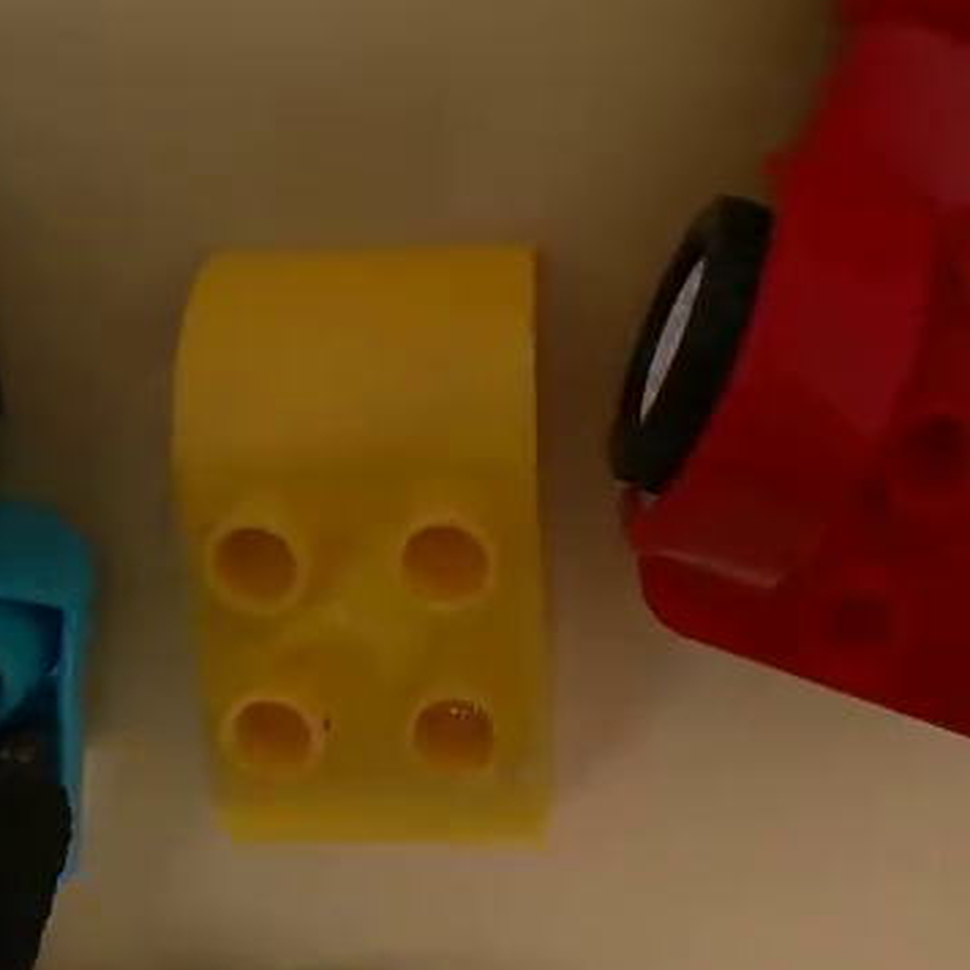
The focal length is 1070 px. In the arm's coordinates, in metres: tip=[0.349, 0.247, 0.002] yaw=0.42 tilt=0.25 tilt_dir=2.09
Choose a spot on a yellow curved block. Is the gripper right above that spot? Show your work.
Yellow curved block: pixel (358, 385)
Spot straight below the gripper: (522, 776)
Gap right in the picture ≈ -0.014 m
Gap up in the picture ≈ 0.036 m
Picture right, in the arm's axes = (cos(yaw), sin(yaw)) = (cos(0.42), sin(0.42)) = (0.913, 0.408)
Picture up, in the arm's axes = (-sin(yaw), cos(yaw)) = (-0.408, 0.913)
Move = gap right × picture right + gap up × picture up = -0.014 × (0.913, 0.408) + 0.036 × (-0.408, 0.913) = (-0.027, 0.027) m
Goal = tip + move = (0.349, 0.247) + (-0.027, 0.027) = (0.322, 0.274) m
Distance to move = √((-0.027)² + 0.027²) = 0.038 m
Lined up (within 0.02 m)? 0.038 ≥ 0.02, so no
